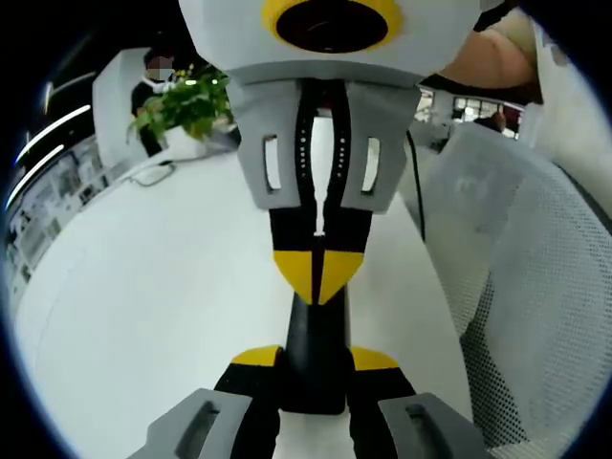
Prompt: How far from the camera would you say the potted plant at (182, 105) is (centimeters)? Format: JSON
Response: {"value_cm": 36.6}

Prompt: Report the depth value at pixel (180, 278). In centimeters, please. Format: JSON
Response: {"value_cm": 17.1}

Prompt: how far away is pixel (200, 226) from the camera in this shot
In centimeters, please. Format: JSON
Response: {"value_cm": 23.9}

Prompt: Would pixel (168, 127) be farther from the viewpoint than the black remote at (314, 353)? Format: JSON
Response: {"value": true}

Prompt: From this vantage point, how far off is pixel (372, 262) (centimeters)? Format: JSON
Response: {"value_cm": 18.6}

